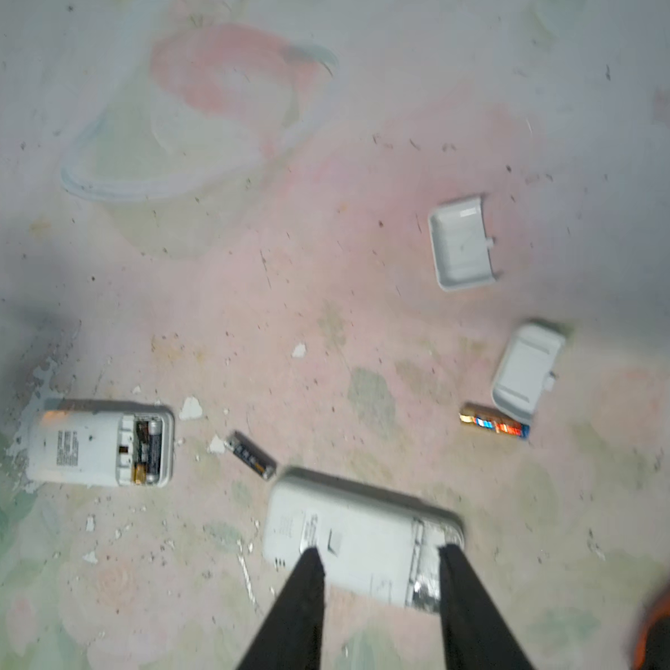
<question>Is 'go left' good advice for getting the gripper to the gold battery at (496, 424), judging by the camera view?
A) yes B) no</question>
<answer>B) no</answer>
<question>When the gold battery at (496, 424) is spotted before the dark battery at (251, 453) during a straight side-to-side glance across the photo, toward which side, right or left, is the glance moving?
A) right B) left</question>
<answer>B) left</answer>
